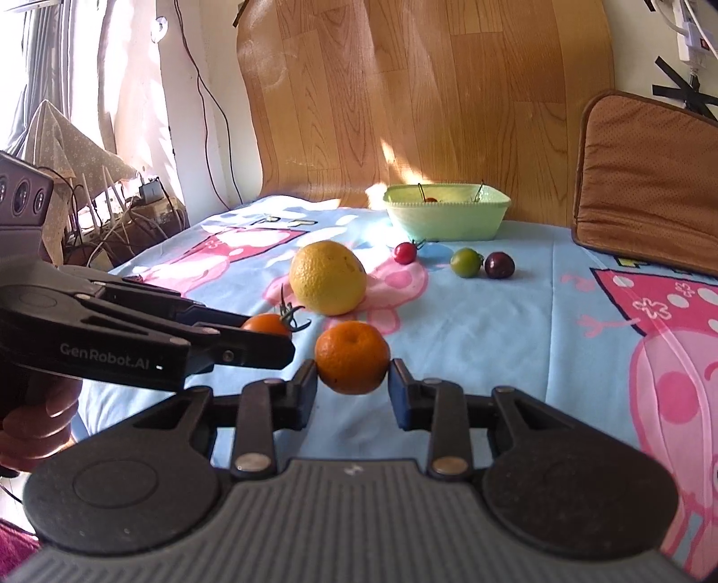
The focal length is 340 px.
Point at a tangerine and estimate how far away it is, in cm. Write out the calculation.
Location: (352, 355)
Opposite edges: (314, 357), (390, 357)
Size in the image = 390 − 314 = 76 px
Physical size ≈ 3.3 cm
Depth = focal length × physical size ÷ size in the image = 340 × 3.3 ÷ 76 = 14.8 cm
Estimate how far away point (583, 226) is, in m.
0.428
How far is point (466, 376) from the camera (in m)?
0.201
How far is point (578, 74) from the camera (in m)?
0.341
